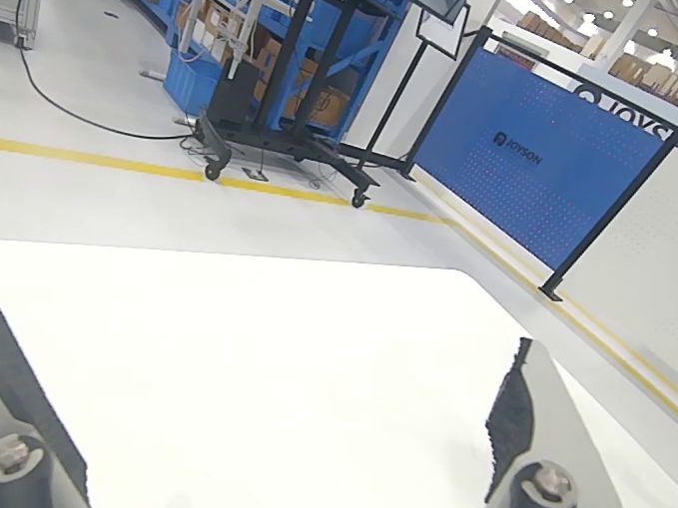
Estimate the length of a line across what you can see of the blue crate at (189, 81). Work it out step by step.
Actual size ≈ 34.0 cm
Opposite edges: (184, 111), (197, 57)
Apparent size = √((197 - 184)² + (111 - 57)²) = 56 px
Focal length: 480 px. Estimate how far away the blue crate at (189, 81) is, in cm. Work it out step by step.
Distance = focal length × actual size / apparent size = 480 × 34.0 / 56 = 291.4 cm
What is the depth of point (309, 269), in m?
0.60
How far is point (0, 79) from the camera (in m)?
2.15
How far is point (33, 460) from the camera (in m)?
0.07
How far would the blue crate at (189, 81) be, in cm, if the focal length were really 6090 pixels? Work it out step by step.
Distance = focal length × actual size / apparent size = 6090 × 34.0 / 56 = 3697.5 cm
